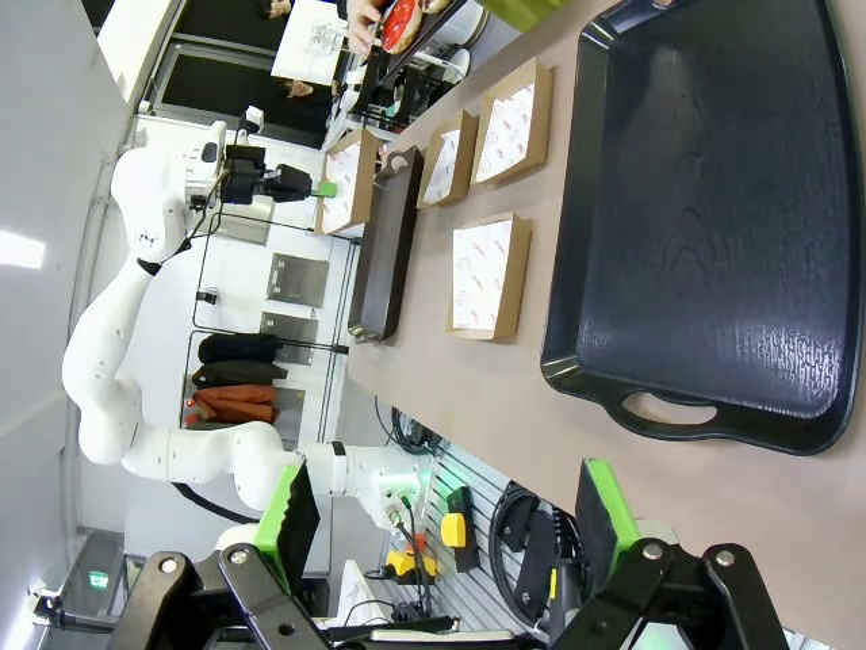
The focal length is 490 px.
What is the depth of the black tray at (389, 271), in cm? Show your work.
Actual size ≈ 40.0 cm
Edge pixels: (369, 340), (402, 152)
Size in the image = √((402 - 369)² + (340 - 152)²) = 191 px
Distance = focal length × actual size / size in the image = 490 × 40.0 / 191 = 102.6 cm
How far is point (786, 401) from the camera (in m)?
0.24
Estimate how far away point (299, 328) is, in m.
4.10
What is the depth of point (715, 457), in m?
0.29
